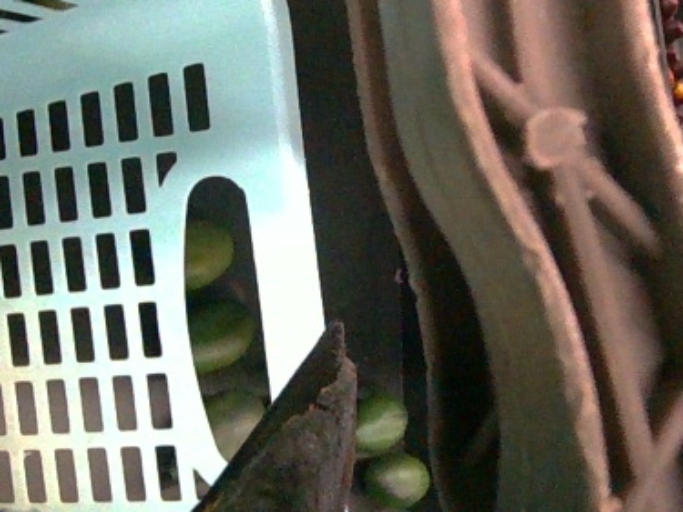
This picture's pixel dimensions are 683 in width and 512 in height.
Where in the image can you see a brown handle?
(550, 206)

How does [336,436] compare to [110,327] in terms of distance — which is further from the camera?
[110,327]

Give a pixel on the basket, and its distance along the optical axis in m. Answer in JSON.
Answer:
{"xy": [57, 22], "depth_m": 0.233}

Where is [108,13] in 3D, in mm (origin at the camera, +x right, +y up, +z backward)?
(-76, 79, -233)

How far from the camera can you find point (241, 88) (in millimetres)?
227

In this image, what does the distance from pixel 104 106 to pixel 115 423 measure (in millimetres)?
117

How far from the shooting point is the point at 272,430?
0.085 m

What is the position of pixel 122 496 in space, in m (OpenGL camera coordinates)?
(-0.080, -0.088, -0.277)

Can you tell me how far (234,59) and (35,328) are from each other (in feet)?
0.442

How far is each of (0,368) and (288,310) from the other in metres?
0.133

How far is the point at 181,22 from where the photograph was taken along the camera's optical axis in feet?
0.766

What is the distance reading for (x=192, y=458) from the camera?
26.4 centimetres

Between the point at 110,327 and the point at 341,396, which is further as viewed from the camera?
the point at 110,327

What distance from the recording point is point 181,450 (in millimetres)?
266

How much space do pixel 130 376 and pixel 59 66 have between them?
0.115 meters

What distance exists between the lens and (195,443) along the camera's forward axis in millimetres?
264

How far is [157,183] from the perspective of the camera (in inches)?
10.08

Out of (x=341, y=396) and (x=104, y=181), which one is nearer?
(x=341, y=396)

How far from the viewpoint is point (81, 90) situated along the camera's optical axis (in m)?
0.267
